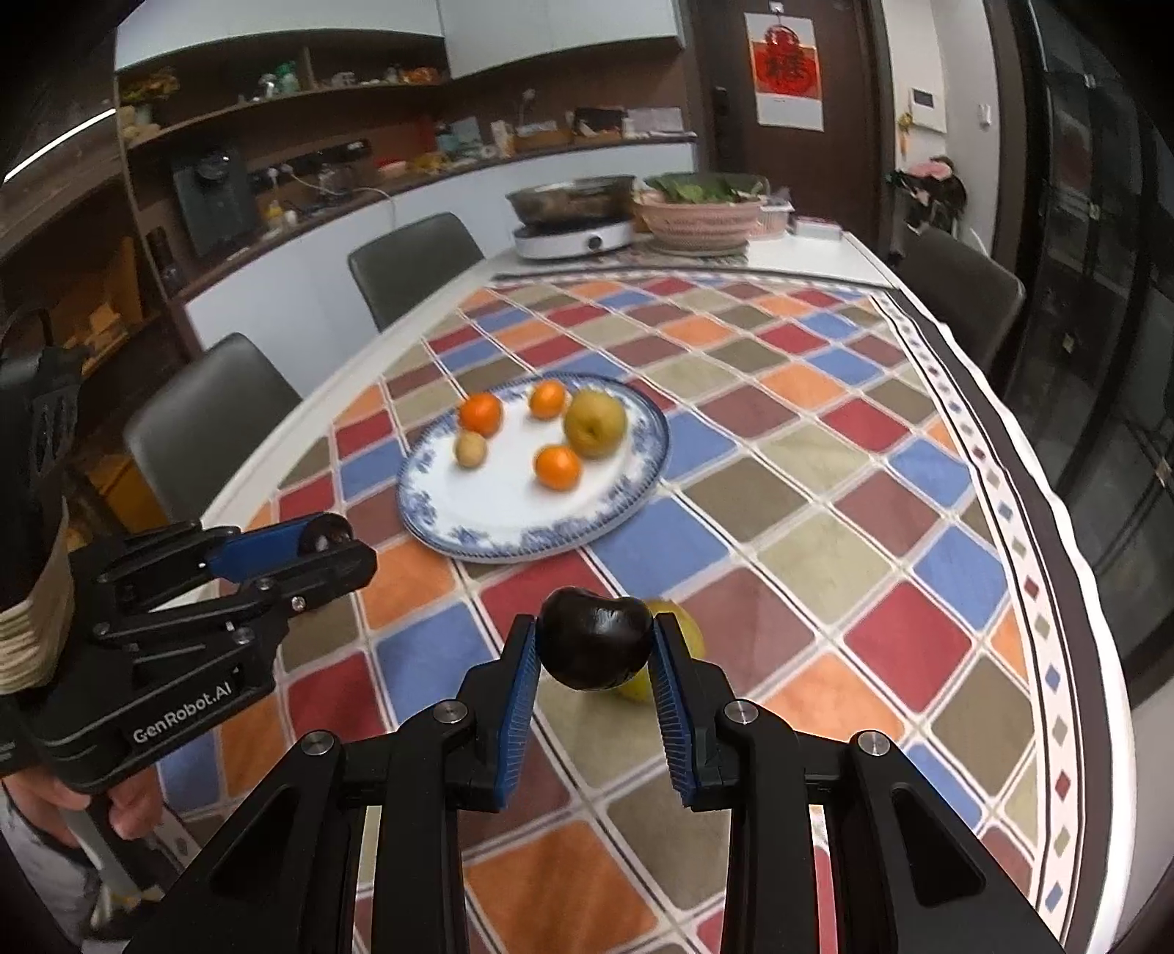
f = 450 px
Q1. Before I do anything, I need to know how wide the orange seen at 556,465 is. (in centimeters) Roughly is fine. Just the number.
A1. 3

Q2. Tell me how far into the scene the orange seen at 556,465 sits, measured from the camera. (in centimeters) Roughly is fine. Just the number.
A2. 31

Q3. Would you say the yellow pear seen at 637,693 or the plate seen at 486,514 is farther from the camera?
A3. plate

